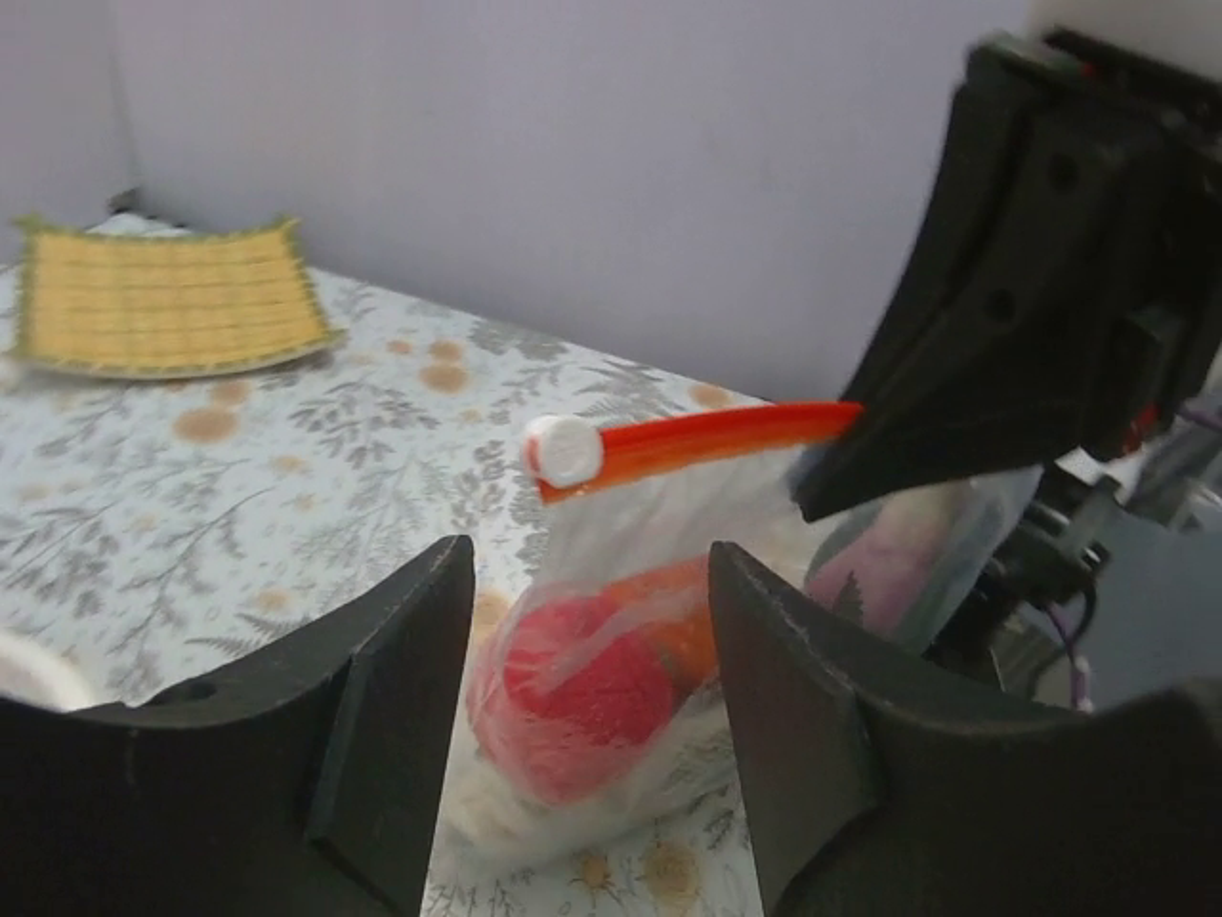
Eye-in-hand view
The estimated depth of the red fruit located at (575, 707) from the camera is 224 mm.
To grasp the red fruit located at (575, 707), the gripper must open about 62 mm.
